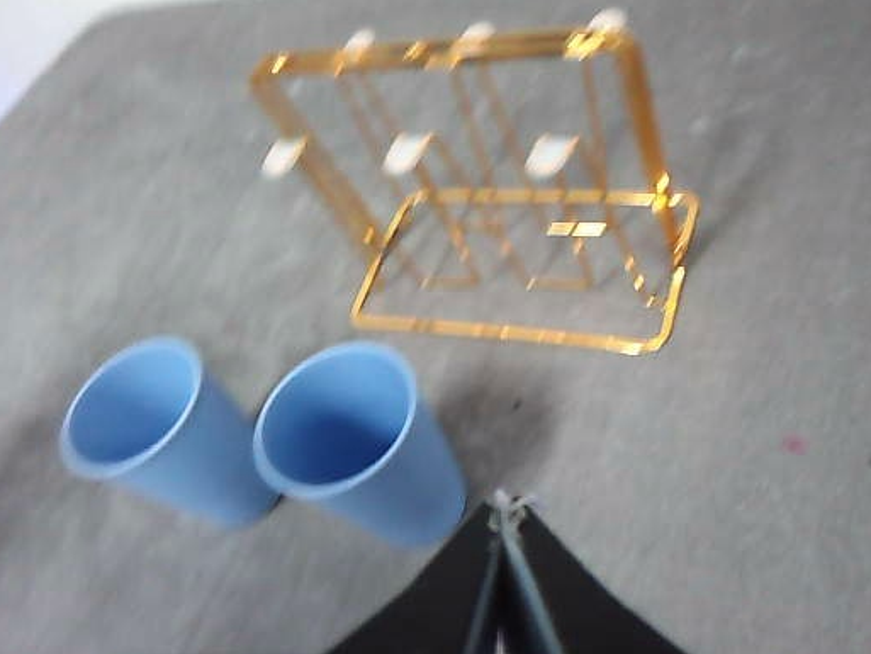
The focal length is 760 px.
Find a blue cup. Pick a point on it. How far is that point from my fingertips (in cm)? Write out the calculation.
Where the fingertips would meet: at (510, 519), depth ≈ 13.4 cm
Blue cup: at (348, 440), depth ≈ 42.9 cm
Ahead = object depth − fingertip depth = 42.9 − 13.4 = 29.5 cm
Right of the fingertips ≈ -9.1 cm
Down from the fingertips ≈ 1.3 cm
Distance = √(ahead² + right² + down²) = √(29.5² + (-9.1)² + 1.3²) = 30.9 cm
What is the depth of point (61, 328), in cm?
63.4
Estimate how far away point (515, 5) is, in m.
0.70
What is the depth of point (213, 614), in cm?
44.6
